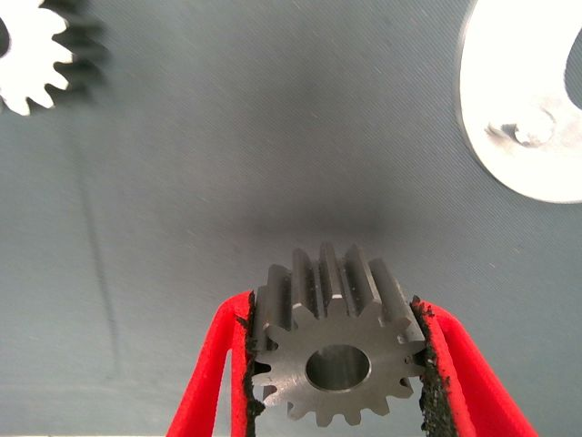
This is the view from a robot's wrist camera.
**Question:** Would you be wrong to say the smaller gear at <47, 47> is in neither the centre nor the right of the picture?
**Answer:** no

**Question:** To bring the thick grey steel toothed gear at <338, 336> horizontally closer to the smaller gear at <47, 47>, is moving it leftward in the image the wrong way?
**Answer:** no

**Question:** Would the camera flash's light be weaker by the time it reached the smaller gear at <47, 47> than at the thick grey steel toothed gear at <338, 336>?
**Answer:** yes

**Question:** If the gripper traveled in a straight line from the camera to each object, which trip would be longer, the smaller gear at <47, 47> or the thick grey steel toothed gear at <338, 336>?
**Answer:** the smaller gear

